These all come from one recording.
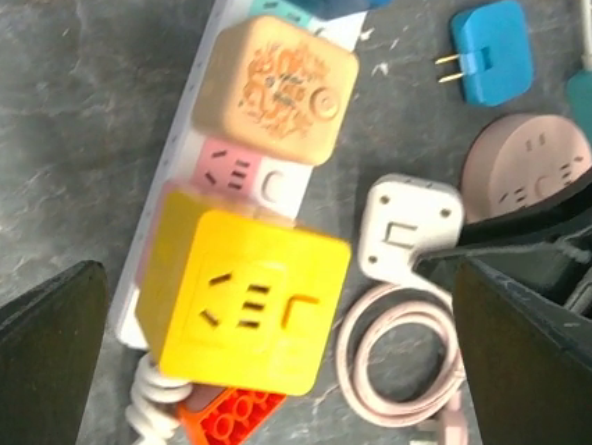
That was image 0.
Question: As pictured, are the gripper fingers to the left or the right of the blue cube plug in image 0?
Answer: left

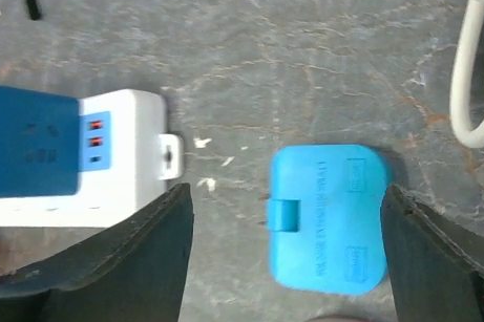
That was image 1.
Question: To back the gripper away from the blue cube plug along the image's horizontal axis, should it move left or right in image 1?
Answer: right

